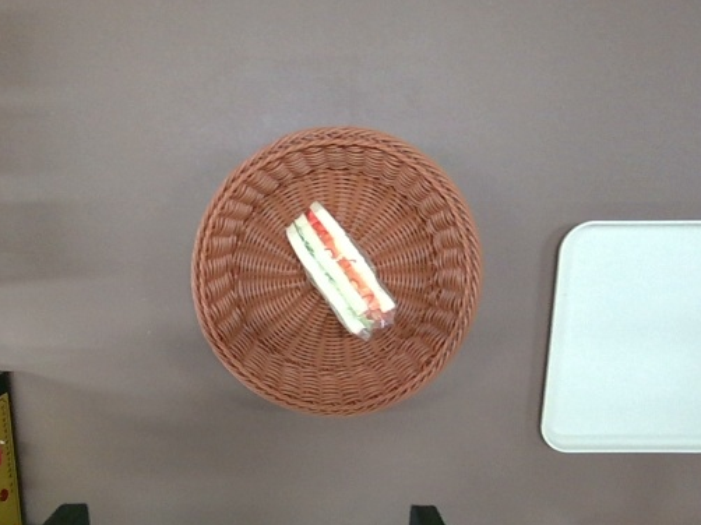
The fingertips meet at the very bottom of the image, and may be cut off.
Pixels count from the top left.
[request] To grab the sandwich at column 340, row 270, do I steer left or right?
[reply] I'd say right.
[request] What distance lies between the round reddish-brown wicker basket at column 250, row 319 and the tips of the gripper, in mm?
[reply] approx 444 millimeters
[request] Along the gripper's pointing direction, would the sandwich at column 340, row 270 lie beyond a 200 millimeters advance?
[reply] Yes.
